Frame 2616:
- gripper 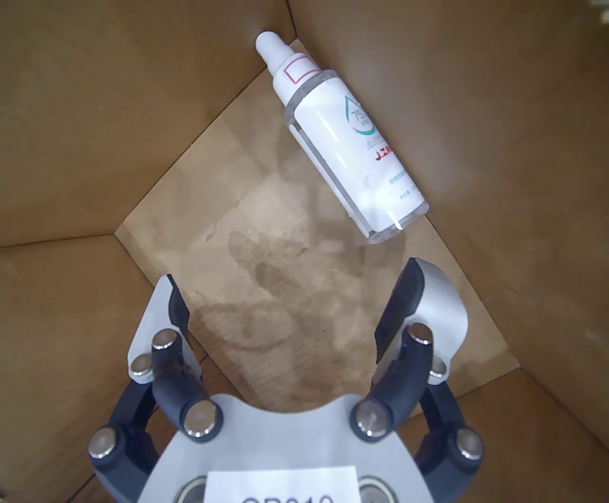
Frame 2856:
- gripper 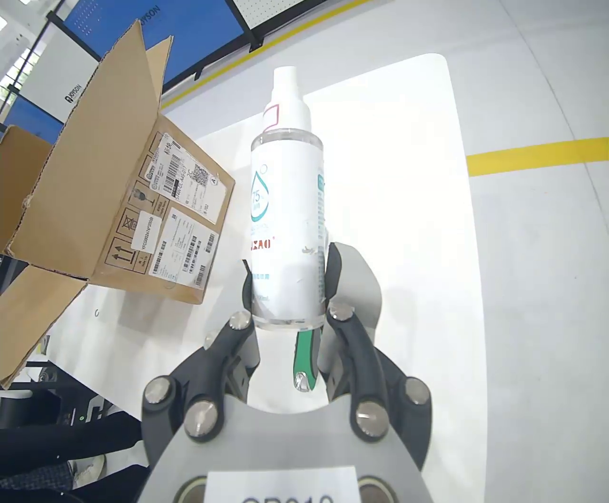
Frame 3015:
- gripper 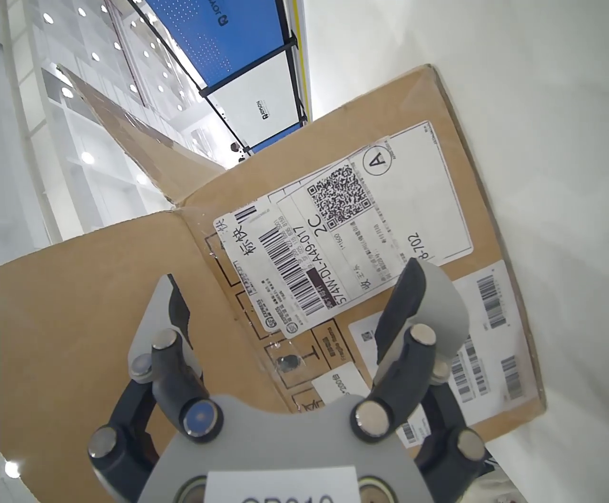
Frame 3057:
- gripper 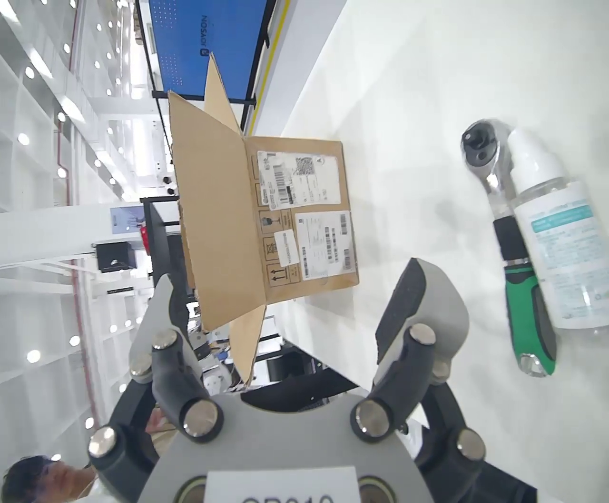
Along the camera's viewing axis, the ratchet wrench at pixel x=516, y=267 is 0.168 m out.
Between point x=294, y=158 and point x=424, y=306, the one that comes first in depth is point x=424, y=306.
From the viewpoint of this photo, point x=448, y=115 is 0.215 m away.
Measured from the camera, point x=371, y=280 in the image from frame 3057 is 0.364 m away.
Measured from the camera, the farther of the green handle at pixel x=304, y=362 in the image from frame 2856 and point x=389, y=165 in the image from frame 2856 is point x=389, y=165 in the image from frame 2856.
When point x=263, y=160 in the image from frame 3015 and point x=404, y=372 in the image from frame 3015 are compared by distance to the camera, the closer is point x=404, y=372 in the image from frame 3015.
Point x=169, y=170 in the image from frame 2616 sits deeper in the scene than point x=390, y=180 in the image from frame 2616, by 0.060 m.
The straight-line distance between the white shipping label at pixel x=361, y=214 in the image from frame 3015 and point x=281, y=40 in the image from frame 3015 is 2.944 m.
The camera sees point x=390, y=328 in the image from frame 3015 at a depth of 0.093 m.
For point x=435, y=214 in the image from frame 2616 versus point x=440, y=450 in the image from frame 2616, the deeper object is point x=435, y=214 in the image from frame 2616.
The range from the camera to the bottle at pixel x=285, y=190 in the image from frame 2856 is 0.104 m.
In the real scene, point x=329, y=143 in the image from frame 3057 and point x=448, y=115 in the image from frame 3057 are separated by 0.189 m, point to point.
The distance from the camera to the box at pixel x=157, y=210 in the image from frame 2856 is 0.300 m.
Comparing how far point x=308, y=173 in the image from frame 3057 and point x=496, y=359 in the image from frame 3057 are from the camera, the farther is point x=308, y=173 in the image from frame 3057.
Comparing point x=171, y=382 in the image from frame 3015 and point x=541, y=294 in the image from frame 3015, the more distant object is point x=541, y=294 in the image from frame 3015.
